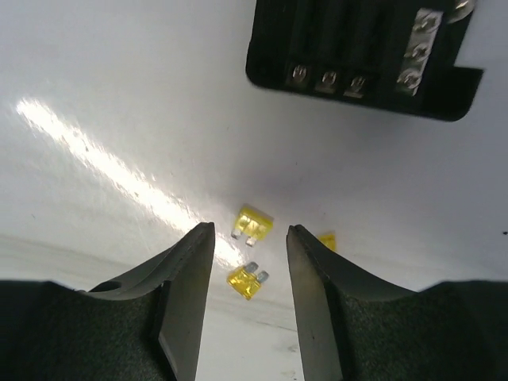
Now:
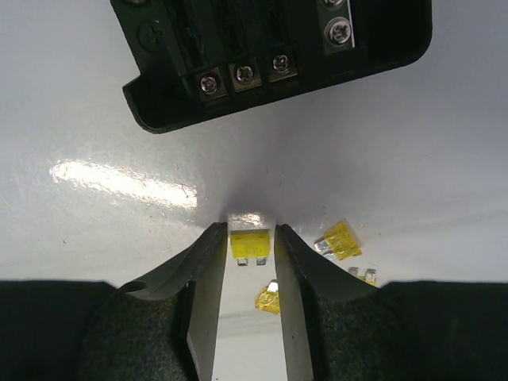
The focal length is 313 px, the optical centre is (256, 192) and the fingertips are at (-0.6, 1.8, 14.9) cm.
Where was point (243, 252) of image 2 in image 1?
[241, 227]
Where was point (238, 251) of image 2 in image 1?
[238, 224]
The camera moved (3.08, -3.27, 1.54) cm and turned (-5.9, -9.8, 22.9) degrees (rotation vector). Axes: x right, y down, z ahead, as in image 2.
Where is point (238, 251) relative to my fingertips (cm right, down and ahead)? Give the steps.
Match in image 1: (238, 224)
Lens distortion: small
With the camera's turn undone = (238, 224) rotated by (5.9, 9.8, -22.9) degrees = (298, 186)
Disparity in y = 186 − 251 = -65 px
Pixels from centre = 186 − 192 = -6 px
Depth = (focal length × move down − pixels from centre × move ahead) ÷ disparity = (313 × (-3.27) − (-6) × 1.54) ÷ (-65) = (-1023.51 − (-9.24)) ÷ (-65) = -1014.27 ÷ (-65) = 15.6 cm
Right of the camera = (x − centre x) × depth ÷ focal length = (238 − 256) × 15.6 ÷ 313 = -0.9 cm
Down from the camera = (y − centre y) × depth ÷ focal length = (251 − 192) × 15.6 ÷ 313 = 2.9 cm
From the fingertips = (right, down, depth) − fingertips = (-0.9, 2.9, 15.6) − (-0.6, 1.8, 14.9) = (-0.3, 1.1, 0.7) cm
Between the fingers? maybe
